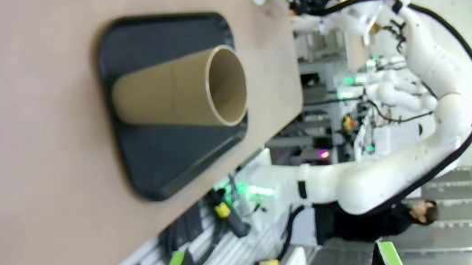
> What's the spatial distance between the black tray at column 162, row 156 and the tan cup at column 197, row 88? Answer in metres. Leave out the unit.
0.194
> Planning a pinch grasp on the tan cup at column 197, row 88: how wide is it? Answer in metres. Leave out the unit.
0.072
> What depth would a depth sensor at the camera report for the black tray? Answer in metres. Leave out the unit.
0.475
